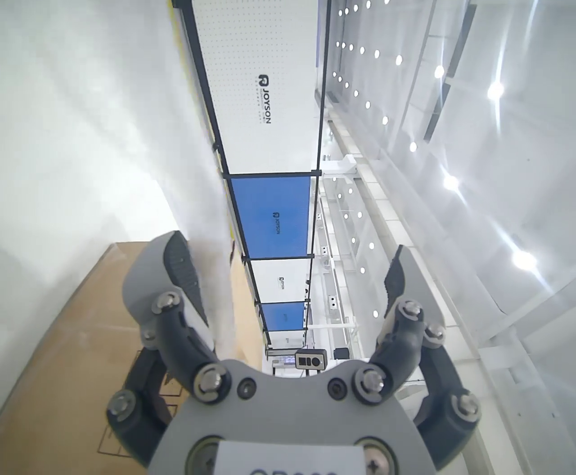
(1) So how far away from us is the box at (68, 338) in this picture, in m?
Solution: About 0.183 metres.
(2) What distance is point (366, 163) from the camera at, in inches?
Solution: Point (366, 163) sits about 295.0 inches away.
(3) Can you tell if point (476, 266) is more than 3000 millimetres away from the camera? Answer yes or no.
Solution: yes
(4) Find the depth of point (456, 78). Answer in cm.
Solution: Point (456, 78) sits about 412.0 centimetres away.
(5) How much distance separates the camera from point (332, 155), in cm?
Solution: That's 800.4 centimetres.
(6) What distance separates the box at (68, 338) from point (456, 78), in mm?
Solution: Approximately 6310 millimetres.
